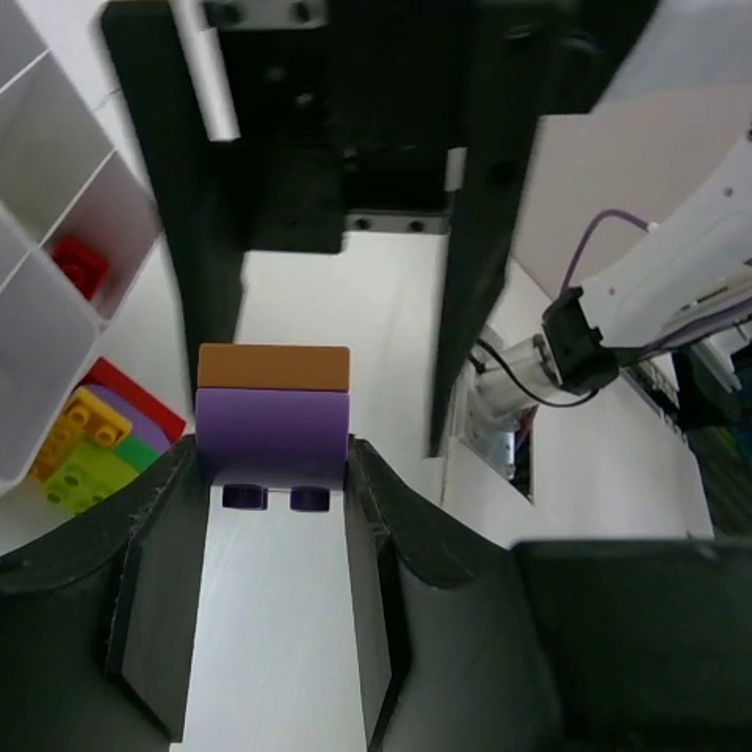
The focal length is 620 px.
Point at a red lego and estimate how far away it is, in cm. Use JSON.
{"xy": [80, 262], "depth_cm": 37.0}
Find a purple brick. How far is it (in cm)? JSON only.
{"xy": [285, 434], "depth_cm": 12.7}
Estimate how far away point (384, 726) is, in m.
0.08
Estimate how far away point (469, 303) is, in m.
0.17
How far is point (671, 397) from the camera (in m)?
1.14
